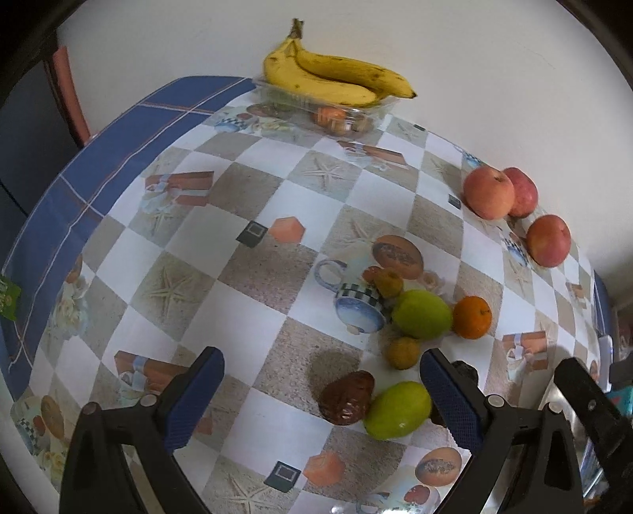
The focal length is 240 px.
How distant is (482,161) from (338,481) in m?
0.488

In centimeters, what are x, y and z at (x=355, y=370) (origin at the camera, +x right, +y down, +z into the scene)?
(2.7, 7.1, 17.5)

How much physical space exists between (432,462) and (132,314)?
0.941 feet

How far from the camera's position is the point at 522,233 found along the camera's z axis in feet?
0.901

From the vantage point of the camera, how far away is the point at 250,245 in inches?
7.99

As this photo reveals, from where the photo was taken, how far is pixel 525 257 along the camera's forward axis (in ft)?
0.815

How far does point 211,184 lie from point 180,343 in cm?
16.2

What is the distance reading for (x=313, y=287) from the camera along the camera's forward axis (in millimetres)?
196

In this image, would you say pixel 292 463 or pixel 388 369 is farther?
pixel 388 369

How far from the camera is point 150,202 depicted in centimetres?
20.8

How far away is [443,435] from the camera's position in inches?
6.19

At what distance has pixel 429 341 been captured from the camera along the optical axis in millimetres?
191

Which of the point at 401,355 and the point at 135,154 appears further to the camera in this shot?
the point at 135,154

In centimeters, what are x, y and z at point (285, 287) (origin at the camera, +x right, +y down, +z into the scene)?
(-2.8, 0.7, 19.3)

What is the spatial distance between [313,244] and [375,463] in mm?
191

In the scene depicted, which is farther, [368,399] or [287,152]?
[287,152]

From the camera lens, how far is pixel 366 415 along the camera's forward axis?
0.465ft
